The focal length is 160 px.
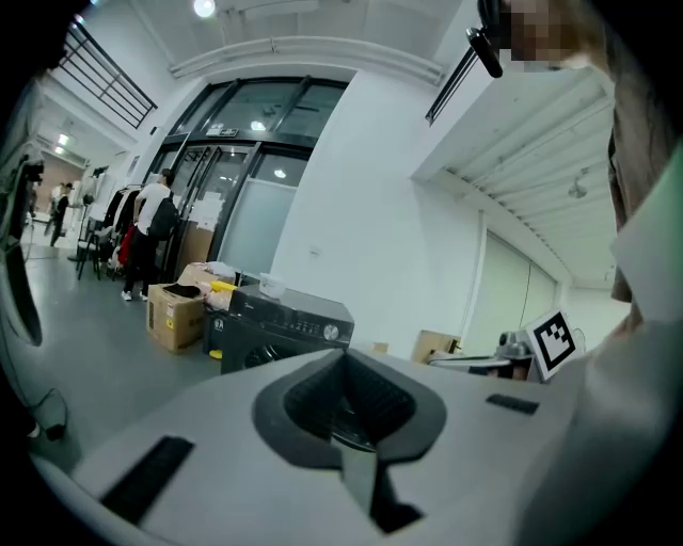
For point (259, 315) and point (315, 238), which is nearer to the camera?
point (259, 315)

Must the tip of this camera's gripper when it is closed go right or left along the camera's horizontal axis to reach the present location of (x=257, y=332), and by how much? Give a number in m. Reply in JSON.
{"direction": "left", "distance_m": 0.395}

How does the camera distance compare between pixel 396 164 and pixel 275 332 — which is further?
pixel 396 164

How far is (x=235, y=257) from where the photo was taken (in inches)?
72.46

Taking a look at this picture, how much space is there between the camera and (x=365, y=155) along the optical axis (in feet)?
5.32

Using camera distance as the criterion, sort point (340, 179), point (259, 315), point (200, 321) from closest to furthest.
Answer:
1. point (259, 315)
2. point (200, 321)
3. point (340, 179)

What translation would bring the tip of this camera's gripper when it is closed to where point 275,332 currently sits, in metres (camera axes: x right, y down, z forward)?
(-0.308, 0.216, 0.552)

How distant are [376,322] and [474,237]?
1692 millimetres

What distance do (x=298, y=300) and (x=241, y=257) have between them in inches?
57.60

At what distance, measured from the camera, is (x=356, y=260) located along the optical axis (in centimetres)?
159.3

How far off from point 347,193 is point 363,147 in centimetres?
67.3

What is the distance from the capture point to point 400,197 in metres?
1.64

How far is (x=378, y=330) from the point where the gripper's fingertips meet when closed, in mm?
1628

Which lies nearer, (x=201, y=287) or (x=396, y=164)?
(x=201, y=287)

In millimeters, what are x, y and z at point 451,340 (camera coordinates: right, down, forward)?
(1286, 819, 1613)

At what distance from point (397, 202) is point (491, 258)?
170.8 centimetres

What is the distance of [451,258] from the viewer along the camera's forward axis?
1694 mm

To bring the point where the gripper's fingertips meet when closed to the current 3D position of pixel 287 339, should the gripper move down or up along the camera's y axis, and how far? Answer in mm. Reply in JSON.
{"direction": "down", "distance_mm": 250}

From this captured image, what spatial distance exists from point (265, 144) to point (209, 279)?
2.02m

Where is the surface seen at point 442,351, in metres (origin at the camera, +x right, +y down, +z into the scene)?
(1.150, 0.927, 1.590)

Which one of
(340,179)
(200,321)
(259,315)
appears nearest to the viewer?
(259,315)

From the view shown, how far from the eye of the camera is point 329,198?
1584mm

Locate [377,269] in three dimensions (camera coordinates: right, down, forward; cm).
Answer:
(34.4, -2.6, 160.8)

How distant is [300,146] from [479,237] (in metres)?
2.71

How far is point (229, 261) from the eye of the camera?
1835 mm

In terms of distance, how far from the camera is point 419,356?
5.298ft

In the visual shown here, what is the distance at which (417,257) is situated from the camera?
1.65 meters
